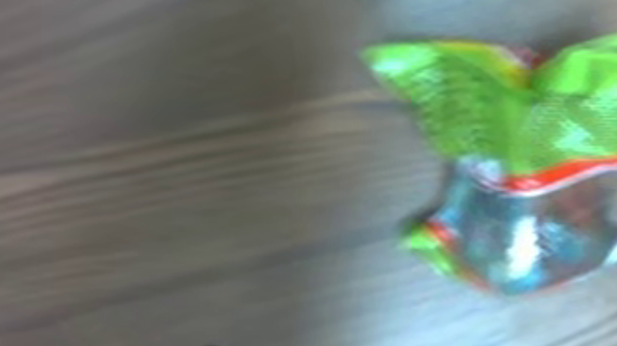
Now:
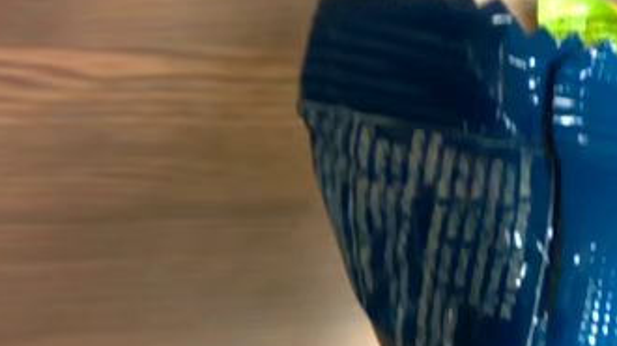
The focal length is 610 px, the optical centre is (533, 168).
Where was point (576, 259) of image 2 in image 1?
moved
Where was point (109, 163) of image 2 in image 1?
[29, 271]
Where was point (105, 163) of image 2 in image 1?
[25, 271]
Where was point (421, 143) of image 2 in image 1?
moved
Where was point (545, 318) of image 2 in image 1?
moved
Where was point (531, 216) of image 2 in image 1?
moved
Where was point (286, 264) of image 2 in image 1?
[221, 321]
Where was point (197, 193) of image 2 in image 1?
[118, 279]
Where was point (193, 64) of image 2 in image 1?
[74, 167]
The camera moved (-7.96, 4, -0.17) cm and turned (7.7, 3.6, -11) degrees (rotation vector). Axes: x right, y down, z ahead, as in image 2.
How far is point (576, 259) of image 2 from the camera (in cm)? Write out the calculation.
Same point in image 1: it moved, so can't triangulate
Depth ≈ 6.7 cm
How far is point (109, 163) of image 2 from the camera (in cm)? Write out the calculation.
Same point in image 1: (29, 271)
Lens distortion: too large to triangulate
Depth ≈ 27.1 cm
